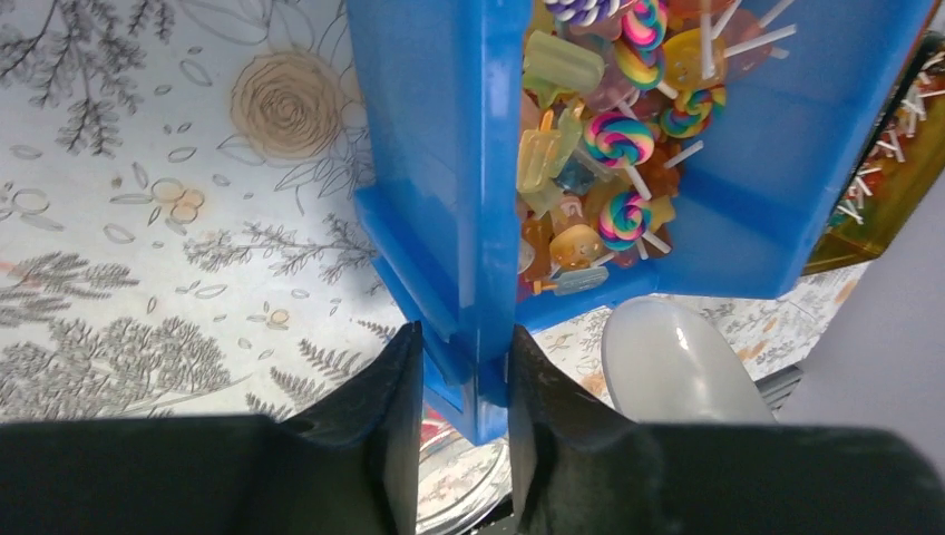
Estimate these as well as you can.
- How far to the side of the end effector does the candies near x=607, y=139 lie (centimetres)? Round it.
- 5 cm to the right.
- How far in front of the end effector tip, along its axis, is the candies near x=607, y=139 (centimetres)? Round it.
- 7 cm.
